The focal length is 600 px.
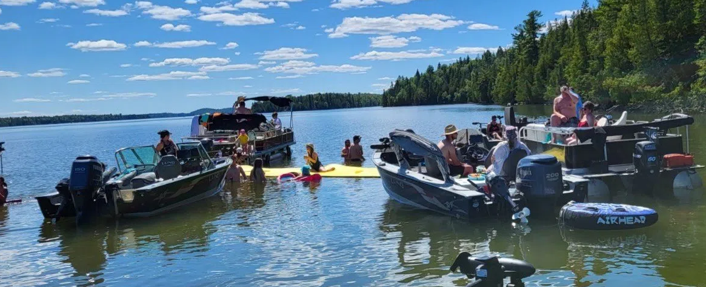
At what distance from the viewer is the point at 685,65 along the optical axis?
54555 millimetres

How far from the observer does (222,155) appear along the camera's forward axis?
77.6 feet

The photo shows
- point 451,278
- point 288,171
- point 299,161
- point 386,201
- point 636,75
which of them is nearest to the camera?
point 451,278

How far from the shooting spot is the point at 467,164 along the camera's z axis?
45.2ft

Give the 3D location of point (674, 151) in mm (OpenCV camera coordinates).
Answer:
(6721, 171, 12321)

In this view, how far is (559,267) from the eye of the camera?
7951 millimetres

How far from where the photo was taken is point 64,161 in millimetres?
37464

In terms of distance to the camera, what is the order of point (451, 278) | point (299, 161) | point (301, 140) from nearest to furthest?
point (451, 278)
point (299, 161)
point (301, 140)

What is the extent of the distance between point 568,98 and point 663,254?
6798mm

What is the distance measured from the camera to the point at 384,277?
26.3ft

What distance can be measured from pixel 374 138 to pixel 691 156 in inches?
1326

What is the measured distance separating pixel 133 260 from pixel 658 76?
57877 millimetres

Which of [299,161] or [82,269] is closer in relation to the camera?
[82,269]

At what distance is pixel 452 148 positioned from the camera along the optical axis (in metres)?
12.8

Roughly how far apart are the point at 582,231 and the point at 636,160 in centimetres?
304

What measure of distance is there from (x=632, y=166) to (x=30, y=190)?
19.9 metres

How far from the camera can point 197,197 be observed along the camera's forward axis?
15504 mm

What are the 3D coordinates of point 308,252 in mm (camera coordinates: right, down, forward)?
(-717, 1765, 9652)

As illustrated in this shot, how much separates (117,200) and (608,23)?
76.6m

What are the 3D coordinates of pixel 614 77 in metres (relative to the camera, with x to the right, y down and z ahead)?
(29.07, -7.30, 65.71)

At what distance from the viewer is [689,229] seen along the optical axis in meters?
9.38

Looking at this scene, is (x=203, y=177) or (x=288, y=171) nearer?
(x=203, y=177)

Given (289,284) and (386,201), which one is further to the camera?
(386,201)
